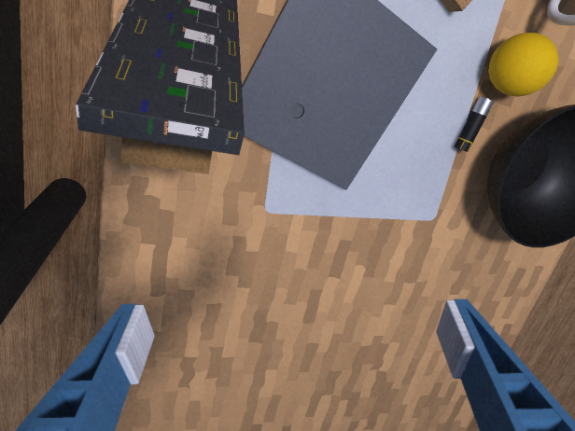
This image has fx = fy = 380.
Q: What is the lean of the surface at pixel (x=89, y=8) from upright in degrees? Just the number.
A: 90
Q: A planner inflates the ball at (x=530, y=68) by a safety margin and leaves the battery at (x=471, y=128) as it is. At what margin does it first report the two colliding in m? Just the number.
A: 0.013
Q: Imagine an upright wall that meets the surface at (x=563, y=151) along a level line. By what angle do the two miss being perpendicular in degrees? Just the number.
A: 38
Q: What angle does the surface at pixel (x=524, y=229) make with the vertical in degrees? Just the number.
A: 27
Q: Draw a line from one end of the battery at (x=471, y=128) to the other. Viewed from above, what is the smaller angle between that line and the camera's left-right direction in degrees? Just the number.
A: 69
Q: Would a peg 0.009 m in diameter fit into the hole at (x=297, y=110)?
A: Yep
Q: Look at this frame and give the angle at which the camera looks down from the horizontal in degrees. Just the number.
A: 62
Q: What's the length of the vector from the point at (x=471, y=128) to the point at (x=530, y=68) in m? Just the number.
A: 0.088
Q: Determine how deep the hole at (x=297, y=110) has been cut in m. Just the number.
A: 0.004
